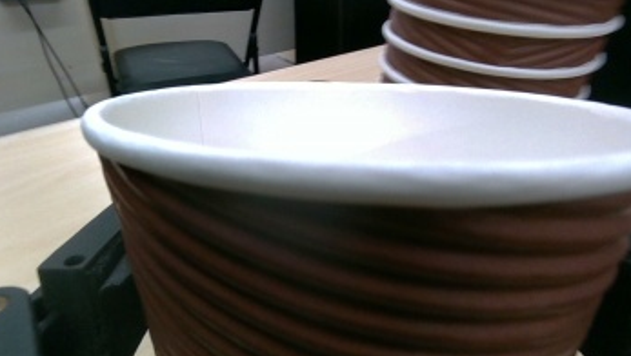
Input: How far from the camera would you say point column 244, row 6 is (mm)? Use a full sentence.
Output: From the lens, point column 244, row 6 is about 1107 mm away.
Input: How far are point column 257, row 120 and point column 162, row 80 from each other (mm)? Use a full sentence.
Output: Going straight from point column 257, row 120 to point column 162, row 80 covers 1114 mm.
Input: From where this photo was taken, how far away is point column 162, row 80 (mm)? Use a full sentence.
Output: In this image, the depth of point column 162, row 80 is roughly 1109 mm.
Input: Estimate the camera's range to point column 404, row 40. (Unit: mm) Use a full sentence.
Output: The estimated depth of point column 404, row 40 from the camera is 162 mm.
Input: Looking at this photo, what's the depth of point column 424, row 35 (mm)? Use a full sentence.
Output: The distance from the camera to point column 424, row 35 comes out to 153 mm.
